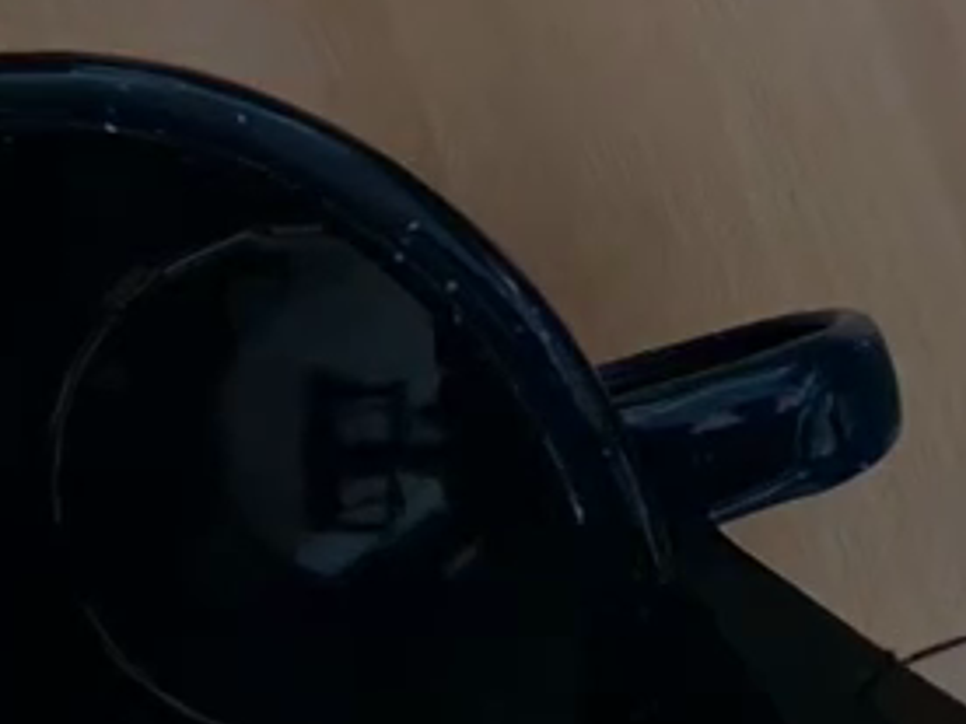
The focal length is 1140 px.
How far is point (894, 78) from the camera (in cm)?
17.8
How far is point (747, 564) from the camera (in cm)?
9.3
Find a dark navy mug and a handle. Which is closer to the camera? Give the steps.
Dark navy mug: pixel (71, 470), depth ≈ 15.1 cm
Handle: pixel (754, 403), depth ≈ 10.8 cm
Depths: 10.8 < 15.1
Closer to the camera: handle
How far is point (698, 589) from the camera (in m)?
0.09
